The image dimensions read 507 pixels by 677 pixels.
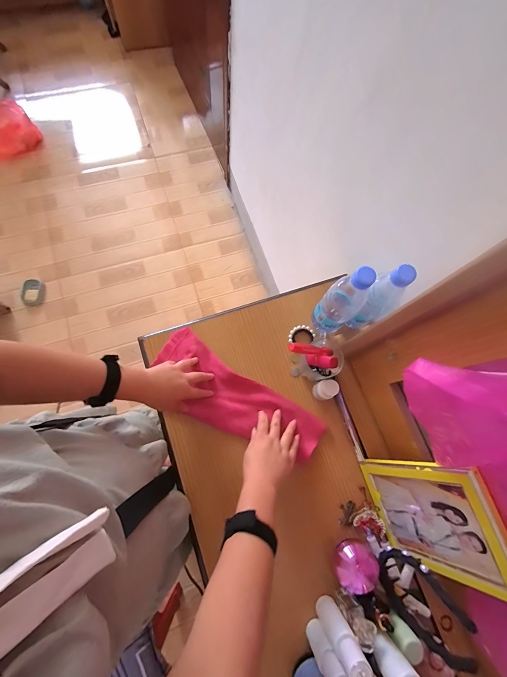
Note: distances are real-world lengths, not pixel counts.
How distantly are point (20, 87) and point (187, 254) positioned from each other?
1612 millimetres

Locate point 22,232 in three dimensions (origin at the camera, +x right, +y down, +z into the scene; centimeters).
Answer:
(-113.4, -52.0, 142.0)

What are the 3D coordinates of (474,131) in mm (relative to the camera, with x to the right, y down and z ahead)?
(369, -345, 484)

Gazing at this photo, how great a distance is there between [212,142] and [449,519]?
6.124 feet

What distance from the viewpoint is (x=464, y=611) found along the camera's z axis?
1.292 ft

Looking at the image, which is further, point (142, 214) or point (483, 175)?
point (142, 214)

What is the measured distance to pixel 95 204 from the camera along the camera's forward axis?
4.857 feet

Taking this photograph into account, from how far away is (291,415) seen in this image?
1.866 feet

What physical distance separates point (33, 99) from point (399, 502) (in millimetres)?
2733

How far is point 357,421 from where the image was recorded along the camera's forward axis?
587 mm

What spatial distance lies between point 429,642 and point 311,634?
0.177 metres

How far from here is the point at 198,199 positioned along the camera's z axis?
1529 millimetres

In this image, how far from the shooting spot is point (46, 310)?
133.2 cm

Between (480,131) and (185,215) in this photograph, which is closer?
(480,131)

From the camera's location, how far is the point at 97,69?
1.753 metres

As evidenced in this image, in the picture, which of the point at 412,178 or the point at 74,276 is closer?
the point at 412,178

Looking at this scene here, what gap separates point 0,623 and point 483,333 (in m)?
0.428

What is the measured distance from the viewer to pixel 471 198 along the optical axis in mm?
543

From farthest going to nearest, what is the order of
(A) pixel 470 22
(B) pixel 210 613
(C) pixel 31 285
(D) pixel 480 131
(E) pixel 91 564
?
(C) pixel 31 285
(D) pixel 480 131
(A) pixel 470 22
(B) pixel 210 613
(E) pixel 91 564

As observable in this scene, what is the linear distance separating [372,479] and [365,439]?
2.82 inches

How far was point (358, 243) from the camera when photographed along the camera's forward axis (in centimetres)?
67.7

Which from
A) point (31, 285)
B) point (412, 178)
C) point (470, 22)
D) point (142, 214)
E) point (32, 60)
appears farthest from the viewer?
point (32, 60)

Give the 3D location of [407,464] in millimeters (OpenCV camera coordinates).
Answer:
(251, 204, 472)
